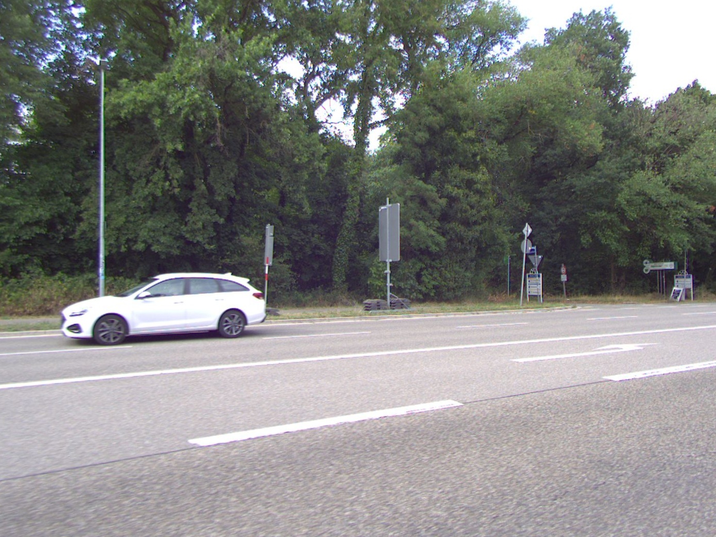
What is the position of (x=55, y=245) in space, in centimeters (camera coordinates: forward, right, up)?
(1995, -1220, 88)

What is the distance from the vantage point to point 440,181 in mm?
26278

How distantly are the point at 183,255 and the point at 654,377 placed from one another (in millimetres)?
18807

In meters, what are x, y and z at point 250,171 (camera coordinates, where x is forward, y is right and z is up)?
(22.64, -4.87, 4.20)

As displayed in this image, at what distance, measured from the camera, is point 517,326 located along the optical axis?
1422 cm

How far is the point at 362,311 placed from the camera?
17467 mm

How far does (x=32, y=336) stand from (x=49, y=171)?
34.9 feet

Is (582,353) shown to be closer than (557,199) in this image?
Yes

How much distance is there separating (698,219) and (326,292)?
25.5m

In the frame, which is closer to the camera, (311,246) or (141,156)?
(141,156)

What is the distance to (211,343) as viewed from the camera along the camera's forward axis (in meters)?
10.4

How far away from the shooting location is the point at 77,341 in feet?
34.8

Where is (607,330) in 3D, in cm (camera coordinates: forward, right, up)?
(1320, 634, -153)

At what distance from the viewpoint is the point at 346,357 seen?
346 inches

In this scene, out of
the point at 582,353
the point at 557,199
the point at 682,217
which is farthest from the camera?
the point at 557,199

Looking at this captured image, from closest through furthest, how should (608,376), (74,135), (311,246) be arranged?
(608,376) < (74,135) < (311,246)

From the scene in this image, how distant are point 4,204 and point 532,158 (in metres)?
33.6

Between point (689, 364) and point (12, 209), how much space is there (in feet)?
67.8

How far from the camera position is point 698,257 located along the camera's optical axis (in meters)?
43.0

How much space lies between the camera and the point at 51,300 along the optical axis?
17.1 meters

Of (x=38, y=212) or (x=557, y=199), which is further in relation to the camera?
(x=557, y=199)

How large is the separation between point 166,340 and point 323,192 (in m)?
17.7

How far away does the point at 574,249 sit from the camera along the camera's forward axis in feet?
130
